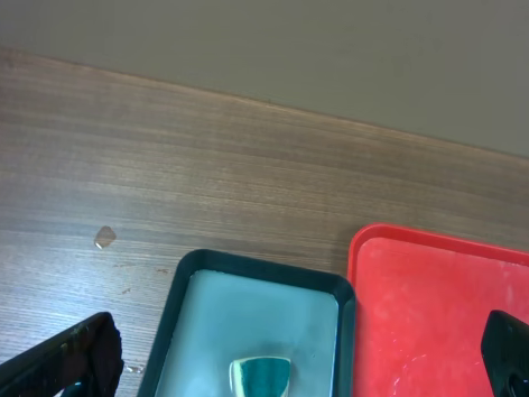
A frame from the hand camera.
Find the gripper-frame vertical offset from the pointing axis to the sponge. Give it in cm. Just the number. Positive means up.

-21.8

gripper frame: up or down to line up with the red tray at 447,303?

down

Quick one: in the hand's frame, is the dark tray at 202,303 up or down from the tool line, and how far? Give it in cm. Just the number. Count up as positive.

-19.4

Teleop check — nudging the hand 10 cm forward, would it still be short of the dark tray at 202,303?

yes

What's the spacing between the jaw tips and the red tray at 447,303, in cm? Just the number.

39.2

